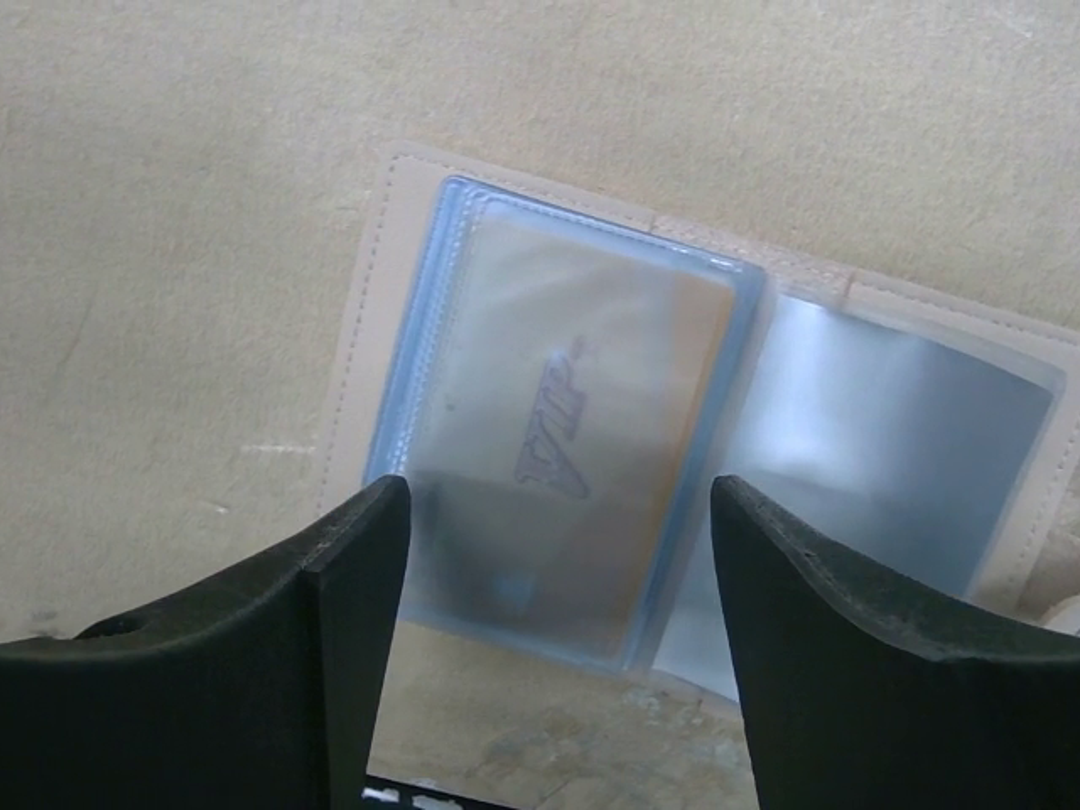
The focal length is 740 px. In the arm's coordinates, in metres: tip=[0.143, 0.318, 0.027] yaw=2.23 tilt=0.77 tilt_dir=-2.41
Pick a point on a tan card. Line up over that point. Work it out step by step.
Tan card: at (598, 372)
Going straight down, the gripper lands at: (565, 475)
Offset right in the image ≈ 0.008 m
Offset up in the image ≈ 0.023 m
Image right, in the arm's axes = (cos(yaw), sin(yaw)) = (cos(2.23), sin(2.23)) = (-0.612, 0.790)
Image up, in the arm's axes = (-sin(yaw), cos(yaw)) = (-0.790, -0.612)
Move = offset right × image right + offset up × image up = 0.008 × (-0.612, 0.790) + 0.023 × (-0.790, -0.612) = (-0.023, -0.008) m
Target = tip + move = (0.143, 0.318) + (-0.023, -0.008) = (0.120, 0.310) m
Distance to move = √((-0.023)² + (-0.008)²) = 0.024 m
Lined up to begin with (within 0.02 m)? 0.024 ≥ 0.02, so no
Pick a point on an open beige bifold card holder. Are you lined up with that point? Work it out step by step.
Open beige bifold card holder: at (883, 405)
Going straight down, the gripper lands at: (565, 475)
Offset right in the image ≈ 0.069 m
Offset up in the image ≈ 0.016 m
Image right, in the arm's axes = (cos(yaw), sin(yaw)) = (cos(2.23), sin(2.23)) = (-0.612, 0.790)
Image up, in the arm's axes = (-sin(yaw), cos(yaw)) = (-0.790, -0.612)
Move = offset right × image right + offset up × image up = 0.069 × (-0.612, 0.790) + 0.016 × (-0.790, -0.612) = (-0.055, 0.045) m
Target = tip + move = (0.143, 0.318) + (-0.055, 0.045) = (0.088, 0.363) m
Distance to move = √((-0.055)² + 0.045²) = 0.071 m
Lined up (within 0.02 m)? 0.071 ≥ 0.02, so no
